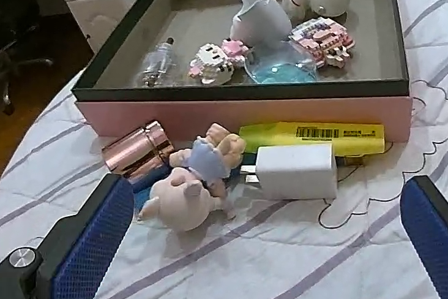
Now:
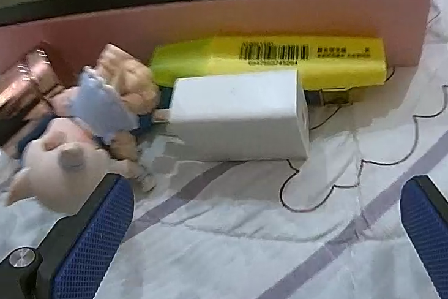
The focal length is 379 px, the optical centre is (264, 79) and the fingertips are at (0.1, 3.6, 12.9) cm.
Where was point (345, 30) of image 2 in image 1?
[360, 120]
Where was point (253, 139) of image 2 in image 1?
[304, 184]
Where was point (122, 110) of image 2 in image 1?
[222, 165]
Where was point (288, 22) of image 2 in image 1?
[325, 115]
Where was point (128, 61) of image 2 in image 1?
[229, 135]
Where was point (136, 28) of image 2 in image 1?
[225, 113]
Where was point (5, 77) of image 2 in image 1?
[130, 138]
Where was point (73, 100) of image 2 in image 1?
[187, 157]
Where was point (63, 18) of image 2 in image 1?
[170, 102]
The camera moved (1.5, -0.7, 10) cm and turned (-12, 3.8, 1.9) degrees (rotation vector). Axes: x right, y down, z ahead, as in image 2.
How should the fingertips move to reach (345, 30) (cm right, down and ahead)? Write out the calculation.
Same point in image 1: (360, 120)
Lens distortion: too large to triangulate
Depth by eye ≈ 15.6 cm
Right of the camera = (x - centre x) × depth / focal length = (345 - 264) × 15.6 / 379 = 3.3 cm
Down from the camera = (y - centre y) × depth / focal length = (30 - 79) × 15.6 / 379 = -2.0 cm
Offset = (right, down, depth) - fingertips = (3.3, -2.0, 15.6) - (0.1, 3.6, 12.9) = (3.2, -5.6, 2.7) cm
Between the fingers? no
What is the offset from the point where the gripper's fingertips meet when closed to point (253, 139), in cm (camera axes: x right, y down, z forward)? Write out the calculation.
Same point in image 1: (304, 184)
Lens distortion: too large to triangulate
Depth by eye ≈ 14.2 cm
Right of the camera = (x - centre x) × depth / focal length = (253 - 264) × 14.2 / 379 = -0.4 cm
Down from the camera = (y - centre y) × depth / focal length = (139 - 79) × 14.2 / 379 = 2.2 cm
Offset = (right, down, depth) - fingertips = (-0.4, 2.2, 14.2) - (0.1, 3.6, 12.9) = (-0.5, -1.4, 1.3) cm
Between the fingers? no
